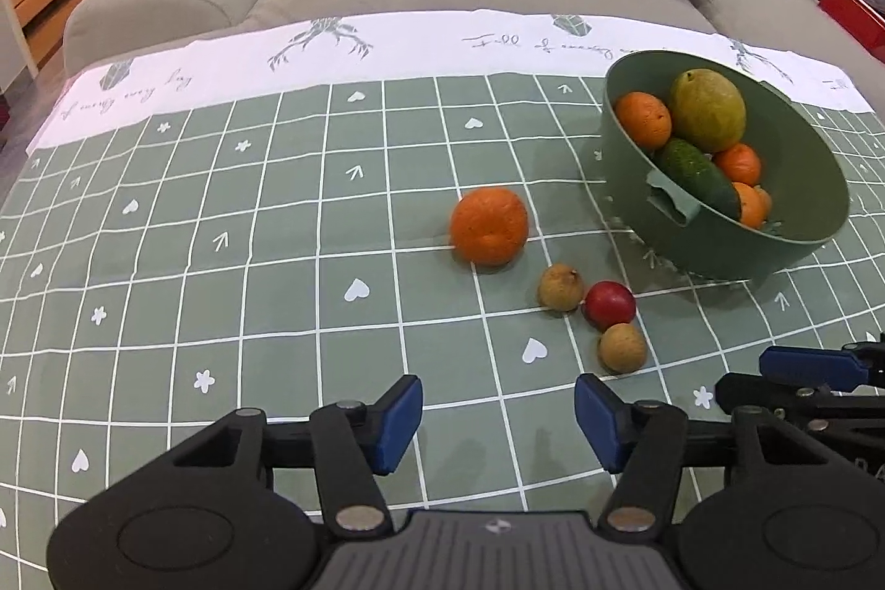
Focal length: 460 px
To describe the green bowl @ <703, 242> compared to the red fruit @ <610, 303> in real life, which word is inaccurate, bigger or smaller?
smaller
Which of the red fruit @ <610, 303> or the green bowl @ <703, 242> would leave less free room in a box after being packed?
the green bowl
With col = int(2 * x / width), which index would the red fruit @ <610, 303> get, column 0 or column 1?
column 1
